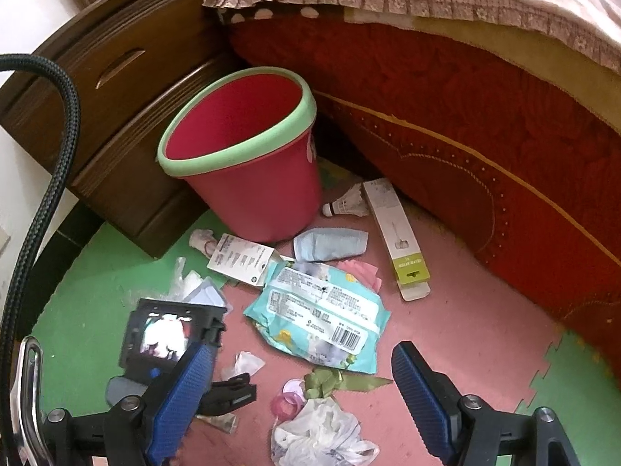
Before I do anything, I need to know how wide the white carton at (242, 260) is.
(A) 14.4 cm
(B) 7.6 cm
(B) 7.6 cm
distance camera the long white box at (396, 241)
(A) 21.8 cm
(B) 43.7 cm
(B) 43.7 cm
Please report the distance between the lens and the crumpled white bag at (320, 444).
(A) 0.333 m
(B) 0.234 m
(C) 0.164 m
(A) 0.333 m
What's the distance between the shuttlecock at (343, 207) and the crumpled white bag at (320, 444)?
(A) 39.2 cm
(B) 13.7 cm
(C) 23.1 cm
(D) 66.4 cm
(A) 39.2 cm
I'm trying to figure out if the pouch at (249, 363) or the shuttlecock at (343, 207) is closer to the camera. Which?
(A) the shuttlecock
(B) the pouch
(B) the pouch
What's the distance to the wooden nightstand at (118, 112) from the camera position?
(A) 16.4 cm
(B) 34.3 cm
(B) 34.3 cm
